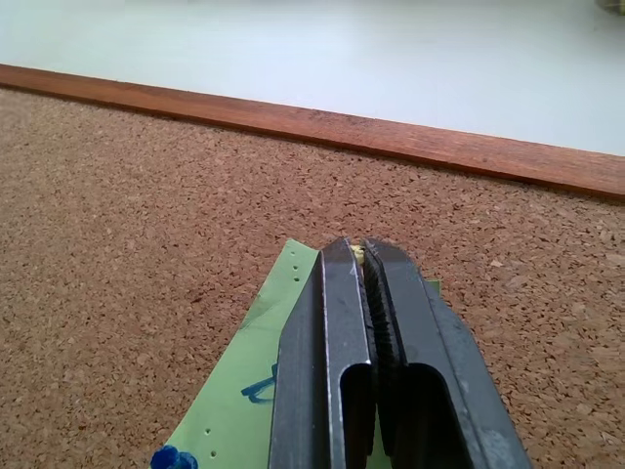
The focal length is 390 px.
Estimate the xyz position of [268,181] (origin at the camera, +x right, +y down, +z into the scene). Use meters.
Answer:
(-0.015, -0.020, 0.146)

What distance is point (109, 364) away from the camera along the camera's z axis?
0.358ft

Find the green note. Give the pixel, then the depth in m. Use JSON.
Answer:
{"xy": [244, 392], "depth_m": 0.098}

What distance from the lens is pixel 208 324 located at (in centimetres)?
11.2

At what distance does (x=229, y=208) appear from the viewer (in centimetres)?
14.0

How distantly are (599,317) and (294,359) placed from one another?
0.09 meters

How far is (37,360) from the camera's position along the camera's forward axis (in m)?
0.11

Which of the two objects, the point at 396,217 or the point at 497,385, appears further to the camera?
the point at 396,217

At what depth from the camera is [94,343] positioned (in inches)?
4.48

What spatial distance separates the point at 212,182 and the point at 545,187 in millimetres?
119

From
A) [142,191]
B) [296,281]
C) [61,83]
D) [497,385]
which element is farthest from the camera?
[61,83]

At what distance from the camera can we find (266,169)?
5.92 inches

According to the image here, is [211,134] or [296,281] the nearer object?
[296,281]

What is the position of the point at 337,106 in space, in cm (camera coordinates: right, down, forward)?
(1.4, -6.1, 18.5)

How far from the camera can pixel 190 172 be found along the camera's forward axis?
155mm

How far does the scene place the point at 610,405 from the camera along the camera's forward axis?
87 mm

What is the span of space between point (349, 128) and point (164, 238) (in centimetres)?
8.3
